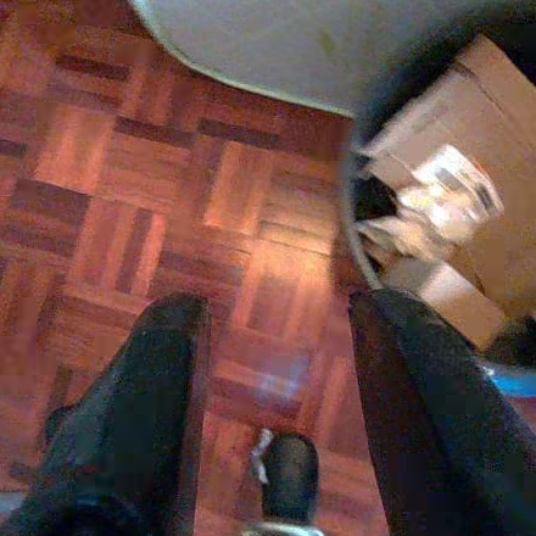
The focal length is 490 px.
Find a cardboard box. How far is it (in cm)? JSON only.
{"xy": [436, 283], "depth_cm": 42.8}
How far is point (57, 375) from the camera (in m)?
0.711
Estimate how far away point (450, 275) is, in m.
0.428
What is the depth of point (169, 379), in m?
0.066
